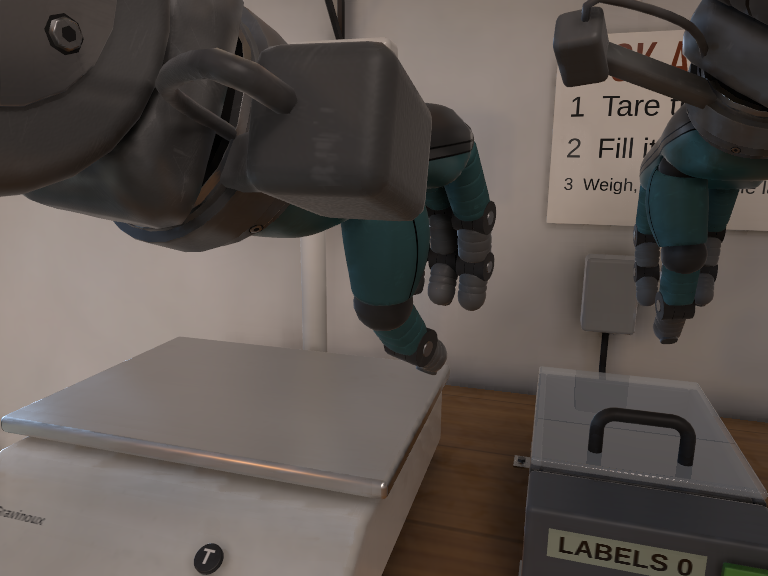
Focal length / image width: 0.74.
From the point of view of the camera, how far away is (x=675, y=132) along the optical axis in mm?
283

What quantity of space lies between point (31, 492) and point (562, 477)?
1.234 feet

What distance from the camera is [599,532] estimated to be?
35.4 cm

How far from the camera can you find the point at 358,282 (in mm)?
202

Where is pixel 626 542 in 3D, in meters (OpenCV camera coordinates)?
(0.148, 0.156, 0.350)

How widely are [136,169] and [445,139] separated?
0.12m

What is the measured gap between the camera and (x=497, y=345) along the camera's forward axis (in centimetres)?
77.5

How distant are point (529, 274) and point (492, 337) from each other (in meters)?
0.10

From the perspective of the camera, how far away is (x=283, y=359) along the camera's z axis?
0.59 metres

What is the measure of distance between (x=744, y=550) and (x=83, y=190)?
0.39 m

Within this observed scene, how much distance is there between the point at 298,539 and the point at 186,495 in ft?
0.29

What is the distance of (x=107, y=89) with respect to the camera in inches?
3.72

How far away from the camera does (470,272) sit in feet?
0.90

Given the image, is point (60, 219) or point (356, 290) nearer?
point (356, 290)

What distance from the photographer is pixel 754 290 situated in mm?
672

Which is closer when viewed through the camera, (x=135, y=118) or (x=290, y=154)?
(x=290, y=154)

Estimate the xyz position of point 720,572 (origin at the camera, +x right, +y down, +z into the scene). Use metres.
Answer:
(0.199, 0.168, 0.338)

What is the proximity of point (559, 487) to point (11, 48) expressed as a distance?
15.29 inches

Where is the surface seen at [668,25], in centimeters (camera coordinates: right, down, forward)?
(32.0, -29.5, 64.3)

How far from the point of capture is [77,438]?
1.410ft

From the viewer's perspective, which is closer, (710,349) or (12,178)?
(12,178)

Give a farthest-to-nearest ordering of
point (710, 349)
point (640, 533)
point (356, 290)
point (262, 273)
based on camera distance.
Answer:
1. point (262, 273)
2. point (710, 349)
3. point (640, 533)
4. point (356, 290)

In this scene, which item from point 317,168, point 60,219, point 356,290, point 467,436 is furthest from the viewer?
point 60,219
